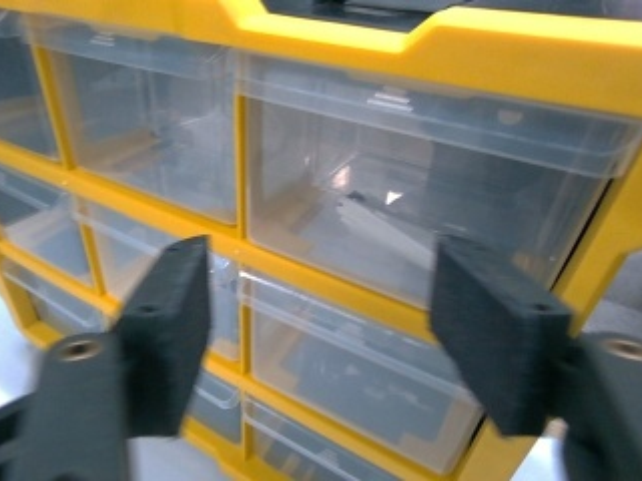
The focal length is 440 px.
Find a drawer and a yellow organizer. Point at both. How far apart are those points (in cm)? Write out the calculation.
Drawer: pixel (374, 377), depth ≈ 19.9 cm
Yellow organizer: pixel (147, 123), depth ≈ 19.7 cm
Offset in the image plane ≈ 15.5 cm
Depth offset = 19.9 - 19.7 = 0.2 cm
Straight-line distance = √(offset in the image plane² + depth offset²) = √(15.5² + 0.2²) = 15.5 cm
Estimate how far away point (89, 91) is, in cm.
20.8
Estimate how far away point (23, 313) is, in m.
0.391
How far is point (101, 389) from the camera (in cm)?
6.1
